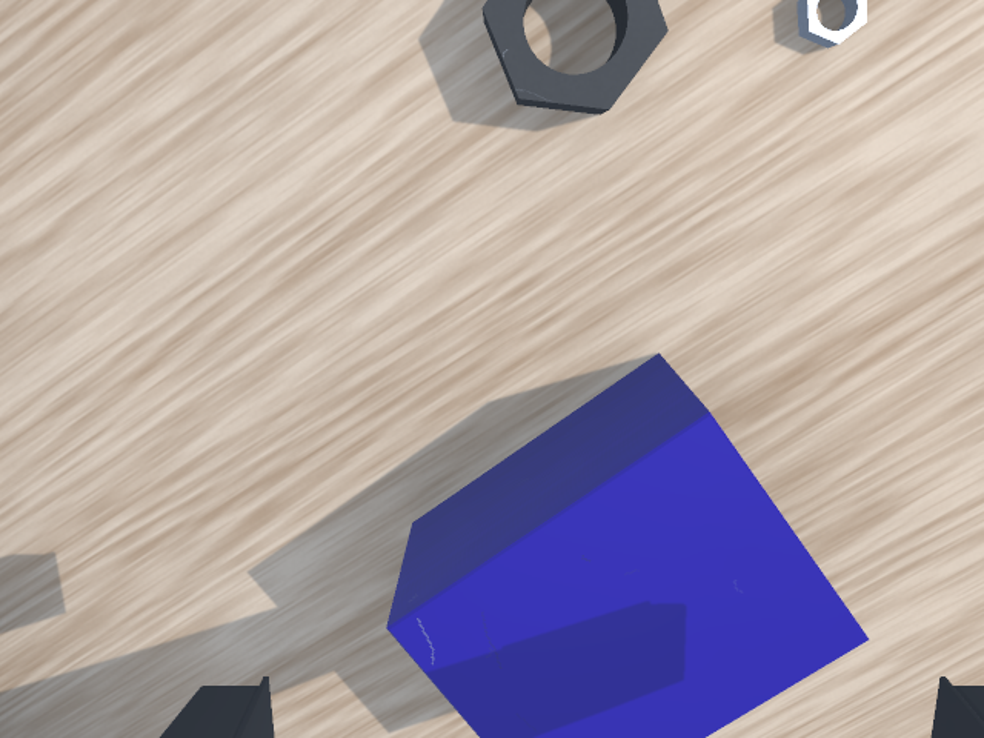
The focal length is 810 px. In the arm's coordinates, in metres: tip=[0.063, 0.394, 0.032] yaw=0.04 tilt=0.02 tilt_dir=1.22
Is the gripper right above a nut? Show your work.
Nut: pixel (574, 89)
Spot straight below the gripper: (575, 588)
Error right in the image ≈ 0.001 m
Error up in the image ≈ 0.074 m
Image right, in the arm's axes = (cos(yaw), sin(yaw)) = (cos(0.04), sin(0.04)) = (0.999, 0.040)
Image up, in the arm's axes = (-sin(yaw), cos(yaw)) = (-0.040, 0.999)
Move = error right × image right + error up × image up = 0.001 × (0.999, 0.040) + 0.074 × (-0.040, 0.999) = (-0.002, 0.074) m
Goal = tip + move = (0.063, 0.394) + (-0.002, 0.074) = (0.061, 0.468) m
Distance to move = √((-0.002)² + 0.074²) = 0.074 m
Lined up (within 0.02 m)? 0.074 ≥ 0.02, so no
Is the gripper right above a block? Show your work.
Block: pixel (615, 580)
Spot straight below the gripper: (575, 588)
Error right in the image ≈ 0.006 m
Error up in the image ≈ 0.002 m
Image right, in the arm's axes = (cos(yaw), sin(yaw)) = (cos(0.04), sin(0.04)) = (0.999, 0.040)
Image up, in the arm's axes = (-sin(yaw), cos(yaw)) = (-0.040, 0.999)
Move = error right × image right + error up × image up = 0.006 × (0.999, 0.040) + 0.002 × (-0.040, 0.999) = (0.006, 0.002) m
Goal = tip + move = (0.063, 0.394) + (0.006, 0.002) = (0.069, 0.396) m
Distance to move = √(0.006² + 0.002²) = 0.006 m
Lined up (within 0.02 m)? 0.006 < 0.02, so yes
